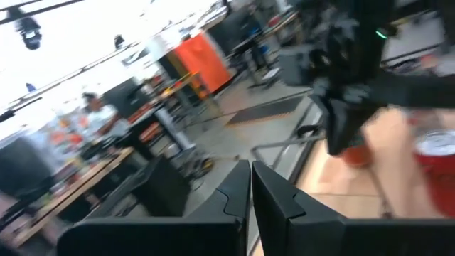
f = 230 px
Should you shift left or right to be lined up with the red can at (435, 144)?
The answer is right.
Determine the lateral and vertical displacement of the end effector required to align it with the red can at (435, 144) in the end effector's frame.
Move the gripper 10 in to the right and 3 in down.
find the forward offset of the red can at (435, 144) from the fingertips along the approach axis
The red can at (435, 144) is 7 in ahead.
